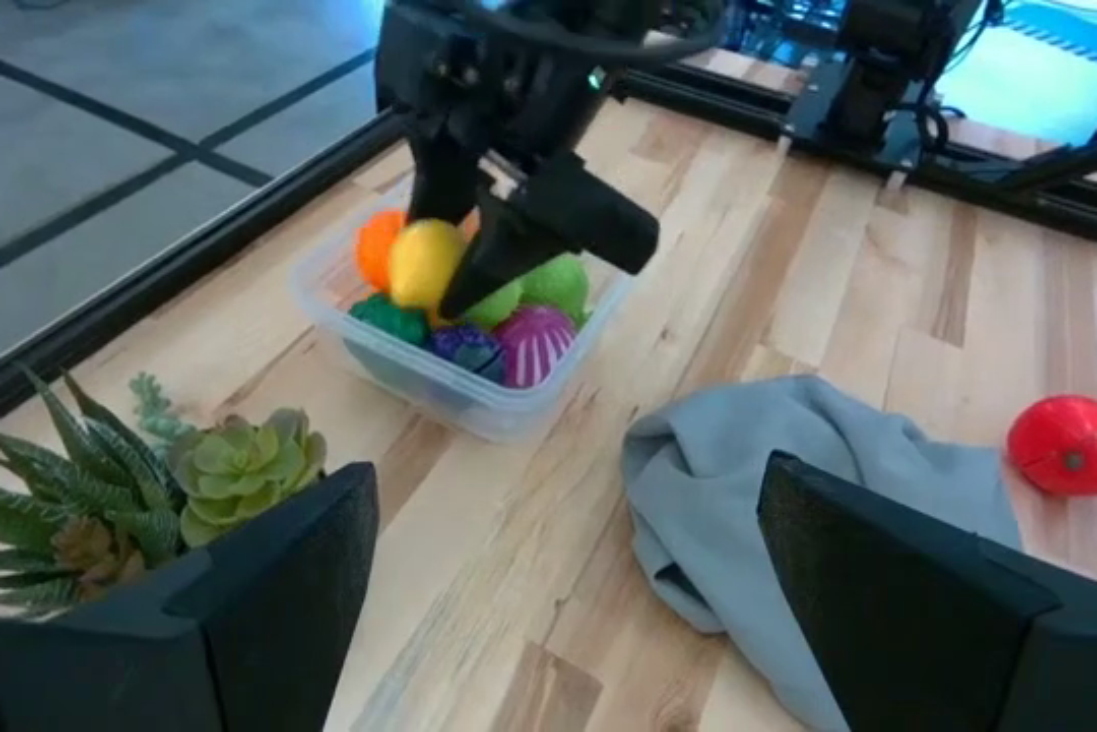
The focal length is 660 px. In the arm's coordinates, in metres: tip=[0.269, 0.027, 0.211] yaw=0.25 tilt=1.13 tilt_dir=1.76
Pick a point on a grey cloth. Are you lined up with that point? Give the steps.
Grey cloth: at (697, 446)
Spot straight below the gripper: below the image
Error right in the image ≈ 0.107 m
Error up in the image ≈ 0.145 m
Image right, in the arm's axes = (cos(yaw), sin(yaw)) = (cos(0.25), sin(0.25)) = (0.969, 0.247)
Image up, in the arm's axes = (-sin(yaw), cos(yaw)) = (-0.247, 0.969)
Move = error right × image right + error up × image up = 0.107 × (0.969, 0.247) + 0.145 × (-0.247, 0.969) = (0.068, 0.167) m
New position = tip + move = (0.269, 0.027) + (0.068, 0.167) = (0.337, 0.194) m
Length of the move = √(0.068² + 0.167²) = 0.180 m
Lined up (within 0.02 m)? 0.180 ≥ 0.02, so no
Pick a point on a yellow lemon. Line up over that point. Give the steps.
Yellow lemon: at (427, 247)
Spot straight below the gripper: below the image
Error right in the image ≈ -0.037 m
Error up in the image ≈ 0.220 m
Image right, in the arm's axes = (cos(yaw), sin(yaw)) = (cos(0.25), sin(0.25)) = (0.969, 0.247)
Image up, in the arm's axes = (-sin(yaw), cos(yaw)) = (-0.247, 0.969)
Move = error right × image right + error up × image up = -0.037 × (0.969, 0.247) + 0.220 × (-0.247, 0.969) = (-0.090, 0.204) m
New position = tip + move = (0.269, 0.027) + (-0.090, 0.204) = (0.179, 0.231) m
Length of the move = √((-0.090)² + 0.204²) = 0.223 m
Lined up already (within 0.02 m)? 0.223 ≥ 0.02, so no
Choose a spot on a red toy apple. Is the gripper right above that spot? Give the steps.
Red toy apple: at (1077, 450)
Spot straight below the gripper: below the image
Error right in the image ≈ 0.328 m
Error up in the image ≈ 0.160 m
Image right, in the arm's axes = (cos(yaw), sin(yaw)) = (cos(0.25), sin(0.25)) = (0.969, 0.247)
Image up, in the arm's axes = (-sin(yaw), cos(yaw)) = (-0.247, 0.969)
Move = error right × image right + error up × image up = 0.328 × (0.969, 0.247) + 0.160 × (-0.247, 0.969) = (0.278, 0.236) m
New position = tip + move = (0.269, 0.027) + (0.278, 0.236) = (0.547, 0.263) m
Length of the move = √(0.278² + 0.236²) = 0.365 m
Lined up (within 0.02 m)? 0.365 ≥ 0.02, so no
